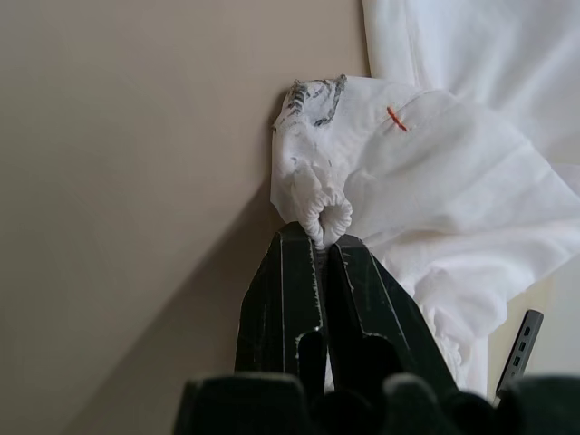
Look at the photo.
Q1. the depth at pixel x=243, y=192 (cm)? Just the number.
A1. 10.5

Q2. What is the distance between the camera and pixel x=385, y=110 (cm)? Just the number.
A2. 10.9

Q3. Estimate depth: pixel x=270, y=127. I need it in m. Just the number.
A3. 0.109

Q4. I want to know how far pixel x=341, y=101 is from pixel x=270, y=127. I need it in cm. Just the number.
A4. 2.2

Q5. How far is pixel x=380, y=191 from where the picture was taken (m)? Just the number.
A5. 0.109

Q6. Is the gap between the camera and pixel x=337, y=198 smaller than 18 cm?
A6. yes

